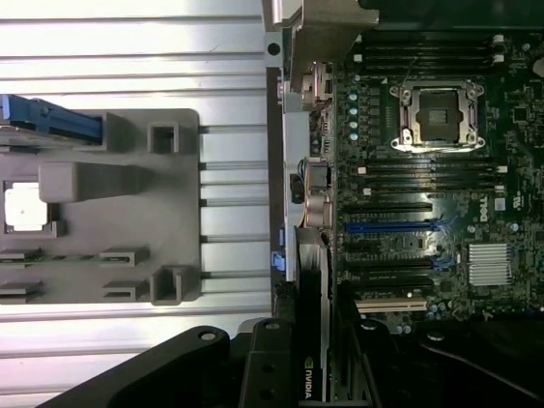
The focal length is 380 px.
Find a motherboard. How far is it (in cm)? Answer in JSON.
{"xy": [446, 128], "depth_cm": 40.1}
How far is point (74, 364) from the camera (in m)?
0.414
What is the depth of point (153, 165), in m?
0.409
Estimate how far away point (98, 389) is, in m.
0.076
